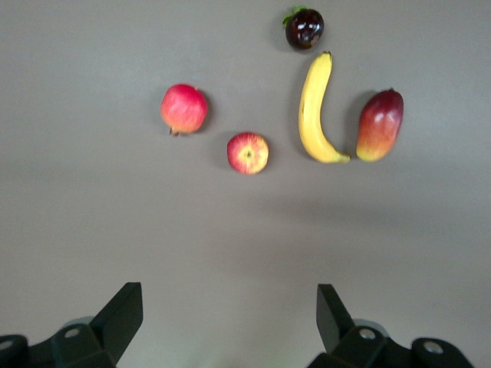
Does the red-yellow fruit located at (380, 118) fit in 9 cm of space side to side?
yep
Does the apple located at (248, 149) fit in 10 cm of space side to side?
yep
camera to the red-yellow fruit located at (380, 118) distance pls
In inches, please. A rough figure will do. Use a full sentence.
The red-yellow fruit located at (380, 118) lies at roughly 19 in from the camera.
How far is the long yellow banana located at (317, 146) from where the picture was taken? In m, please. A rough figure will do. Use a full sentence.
The depth of the long yellow banana located at (317, 146) is 0.51 m.
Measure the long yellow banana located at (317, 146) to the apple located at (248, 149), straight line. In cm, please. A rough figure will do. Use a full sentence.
distance from the long yellow banana located at (317, 146) to the apple located at (248, 149) is roughly 12 cm
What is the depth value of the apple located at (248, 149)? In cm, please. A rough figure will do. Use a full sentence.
The range from the camera to the apple located at (248, 149) is 49 cm.
